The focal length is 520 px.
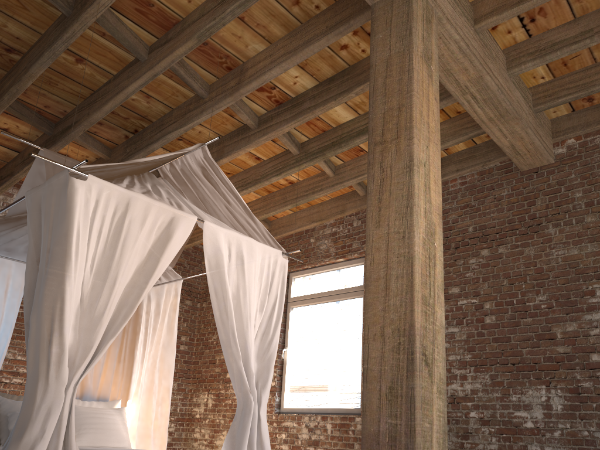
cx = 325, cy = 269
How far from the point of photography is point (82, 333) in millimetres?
2900

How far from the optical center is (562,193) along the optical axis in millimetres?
4704

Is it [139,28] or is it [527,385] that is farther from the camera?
[527,385]

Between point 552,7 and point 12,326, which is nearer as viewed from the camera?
point 552,7

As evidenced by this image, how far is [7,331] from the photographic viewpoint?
4590 mm

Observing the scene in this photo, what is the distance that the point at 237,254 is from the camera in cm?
382

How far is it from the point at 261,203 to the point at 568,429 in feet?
13.6

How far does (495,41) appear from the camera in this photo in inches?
152

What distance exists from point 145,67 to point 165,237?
1.53 m

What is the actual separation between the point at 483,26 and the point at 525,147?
1290mm

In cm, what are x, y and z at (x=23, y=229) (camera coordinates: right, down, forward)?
(-259, -34, 443)

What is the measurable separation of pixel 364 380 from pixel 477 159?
3.61 metres

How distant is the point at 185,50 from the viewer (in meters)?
3.71

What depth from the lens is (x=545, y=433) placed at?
14.0 feet

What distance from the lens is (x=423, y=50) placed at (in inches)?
111

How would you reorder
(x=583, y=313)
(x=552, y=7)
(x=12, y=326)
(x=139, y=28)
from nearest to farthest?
(x=552, y=7)
(x=139, y=28)
(x=583, y=313)
(x=12, y=326)

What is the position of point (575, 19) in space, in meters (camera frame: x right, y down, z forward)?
(1.79, -1.80, 3.71)

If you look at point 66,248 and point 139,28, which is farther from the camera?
point 139,28

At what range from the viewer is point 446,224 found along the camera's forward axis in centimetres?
540

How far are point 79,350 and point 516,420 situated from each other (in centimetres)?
351

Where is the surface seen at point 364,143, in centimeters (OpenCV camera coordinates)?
(39, -130, 533)

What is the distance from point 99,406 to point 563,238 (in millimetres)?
4620

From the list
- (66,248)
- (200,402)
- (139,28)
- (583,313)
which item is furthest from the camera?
(200,402)
